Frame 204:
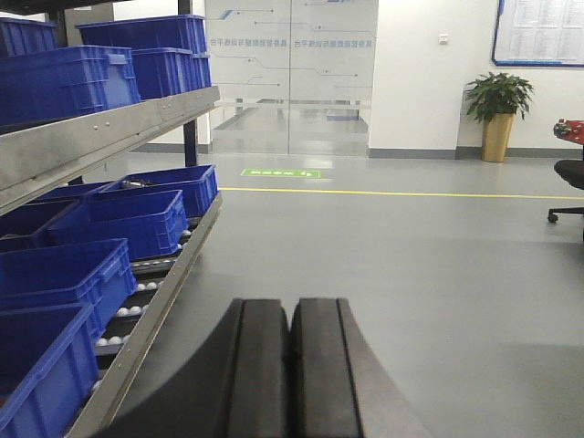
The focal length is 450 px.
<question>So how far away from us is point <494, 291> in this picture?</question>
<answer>6.9 ft</answer>
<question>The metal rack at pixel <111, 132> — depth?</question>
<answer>3.2 ft</answer>
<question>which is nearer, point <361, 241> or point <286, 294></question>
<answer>Point <286, 294></answer>
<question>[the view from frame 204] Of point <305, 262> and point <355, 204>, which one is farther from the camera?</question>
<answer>Point <355, 204></answer>
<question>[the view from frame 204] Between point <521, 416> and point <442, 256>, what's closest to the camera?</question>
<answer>Point <521, 416></answer>
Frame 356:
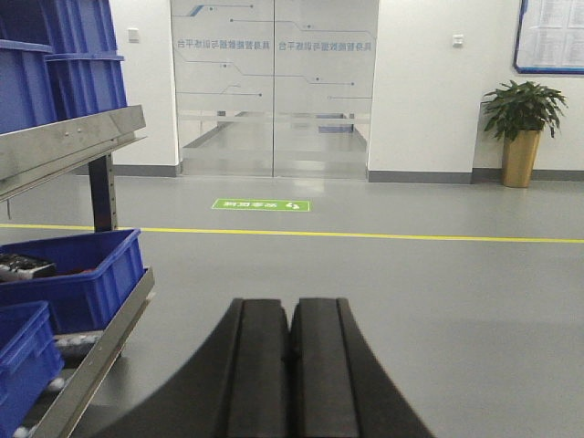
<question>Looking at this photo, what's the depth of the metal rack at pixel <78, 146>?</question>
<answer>3.2 ft</answer>
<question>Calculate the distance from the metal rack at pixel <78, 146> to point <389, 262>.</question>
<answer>6.2 ft</answer>
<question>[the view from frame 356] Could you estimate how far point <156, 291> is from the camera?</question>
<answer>7.0 ft</answer>
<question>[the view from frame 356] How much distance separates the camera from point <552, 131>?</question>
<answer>13.5 ft</answer>
